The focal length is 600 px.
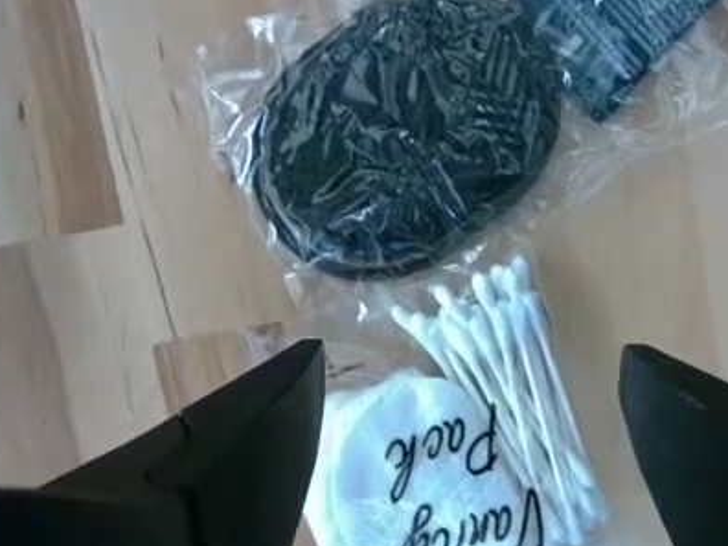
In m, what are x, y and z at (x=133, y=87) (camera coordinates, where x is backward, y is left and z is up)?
(-0.192, 0.071, 0.058)

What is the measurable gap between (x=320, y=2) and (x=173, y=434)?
0.15 m

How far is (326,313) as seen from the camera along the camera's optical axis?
189 millimetres

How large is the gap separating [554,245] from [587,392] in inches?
1.87

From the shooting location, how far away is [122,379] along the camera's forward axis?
0.20 meters

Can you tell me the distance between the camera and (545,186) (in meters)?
0.18

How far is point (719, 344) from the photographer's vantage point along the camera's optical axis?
0.17 meters

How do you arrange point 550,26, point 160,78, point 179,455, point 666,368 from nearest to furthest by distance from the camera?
point 179,455 → point 666,368 → point 550,26 → point 160,78

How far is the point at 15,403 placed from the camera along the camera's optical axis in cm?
20.4

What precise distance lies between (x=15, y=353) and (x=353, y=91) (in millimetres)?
138

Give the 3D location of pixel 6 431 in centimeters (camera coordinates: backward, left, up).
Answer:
(-20.5, 11.7, -5.2)

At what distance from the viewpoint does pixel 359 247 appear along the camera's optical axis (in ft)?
0.59

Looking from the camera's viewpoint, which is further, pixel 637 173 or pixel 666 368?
pixel 637 173

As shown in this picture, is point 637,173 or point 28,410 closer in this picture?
point 637,173

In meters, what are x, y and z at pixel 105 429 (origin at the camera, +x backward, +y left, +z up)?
(-0.201, 0.083, -0.051)

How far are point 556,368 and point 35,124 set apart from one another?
17.8 cm

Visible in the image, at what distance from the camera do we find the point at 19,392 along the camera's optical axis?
0.20 metres

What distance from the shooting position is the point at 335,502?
0.557ft

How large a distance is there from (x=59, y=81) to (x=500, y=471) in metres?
0.18

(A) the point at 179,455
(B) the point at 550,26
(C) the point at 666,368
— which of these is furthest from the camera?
(B) the point at 550,26

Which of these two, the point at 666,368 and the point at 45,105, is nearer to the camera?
the point at 666,368

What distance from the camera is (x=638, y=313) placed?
0.584ft

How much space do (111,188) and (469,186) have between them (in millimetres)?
113
